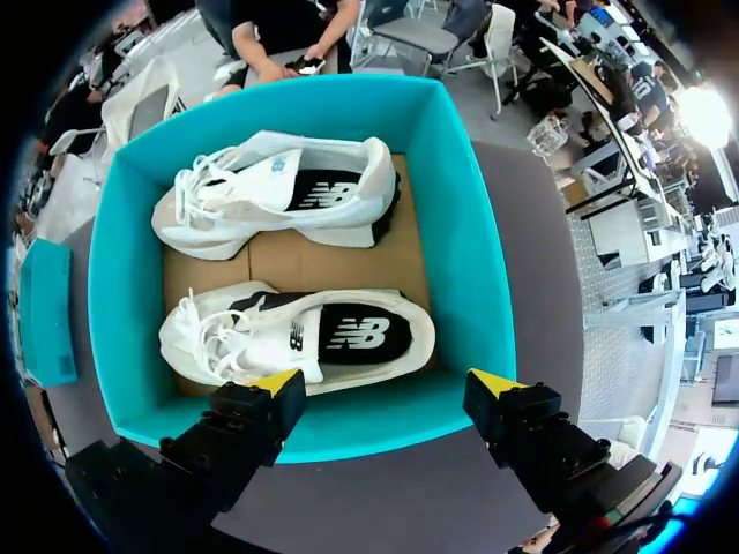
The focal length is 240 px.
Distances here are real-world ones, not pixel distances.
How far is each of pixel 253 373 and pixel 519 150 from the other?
521 mm

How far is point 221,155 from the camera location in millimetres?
165

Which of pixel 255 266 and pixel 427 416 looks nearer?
pixel 427 416

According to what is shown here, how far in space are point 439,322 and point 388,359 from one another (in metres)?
0.082

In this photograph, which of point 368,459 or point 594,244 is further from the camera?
point 594,244

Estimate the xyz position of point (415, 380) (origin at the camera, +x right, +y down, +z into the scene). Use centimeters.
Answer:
(3.2, 10.6, 25.2)

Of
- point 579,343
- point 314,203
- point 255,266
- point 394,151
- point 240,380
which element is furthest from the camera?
point 579,343

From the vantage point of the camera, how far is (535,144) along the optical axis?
53.73 inches

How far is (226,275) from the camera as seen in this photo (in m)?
0.246

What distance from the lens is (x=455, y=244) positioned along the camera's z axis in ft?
0.701

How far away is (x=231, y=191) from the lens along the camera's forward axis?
0.567 feet

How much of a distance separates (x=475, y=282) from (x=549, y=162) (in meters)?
1.952

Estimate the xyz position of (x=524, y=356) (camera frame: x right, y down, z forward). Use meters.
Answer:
(0.208, 0.108, 0.312)

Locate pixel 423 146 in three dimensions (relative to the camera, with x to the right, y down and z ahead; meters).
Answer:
(0.041, -0.155, 0.239)

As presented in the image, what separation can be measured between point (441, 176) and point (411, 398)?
0.210 metres

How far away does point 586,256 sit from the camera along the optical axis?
1.380 m

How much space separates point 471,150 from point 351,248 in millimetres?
169

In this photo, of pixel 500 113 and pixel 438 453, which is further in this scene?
pixel 500 113

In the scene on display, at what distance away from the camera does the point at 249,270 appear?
25.3 cm

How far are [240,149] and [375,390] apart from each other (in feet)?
0.884

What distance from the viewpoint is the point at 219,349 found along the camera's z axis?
16.7 centimetres

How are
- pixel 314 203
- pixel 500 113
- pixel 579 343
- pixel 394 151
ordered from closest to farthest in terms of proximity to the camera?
pixel 314 203 → pixel 394 151 → pixel 579 343 → pixel 500 113

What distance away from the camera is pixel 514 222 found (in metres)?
0.336
